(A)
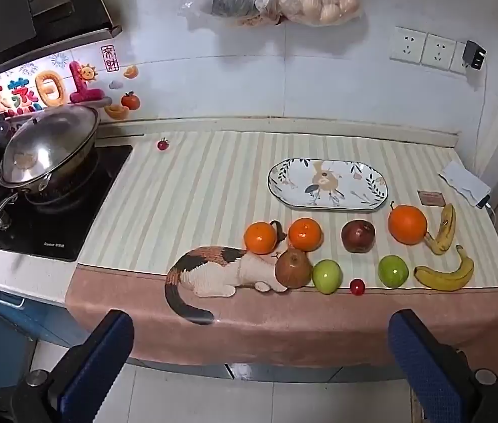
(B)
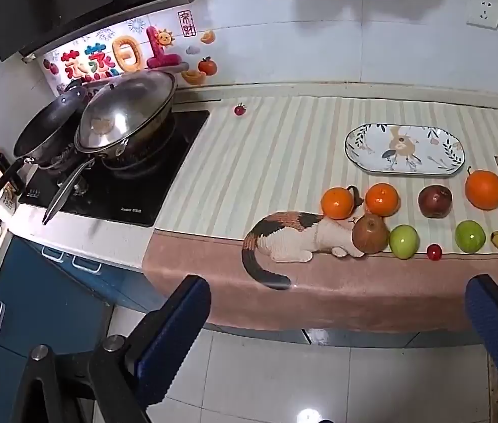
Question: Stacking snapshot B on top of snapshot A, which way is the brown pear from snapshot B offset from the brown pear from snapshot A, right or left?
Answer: Right.

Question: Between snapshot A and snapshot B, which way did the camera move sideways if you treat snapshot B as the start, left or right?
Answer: Right.

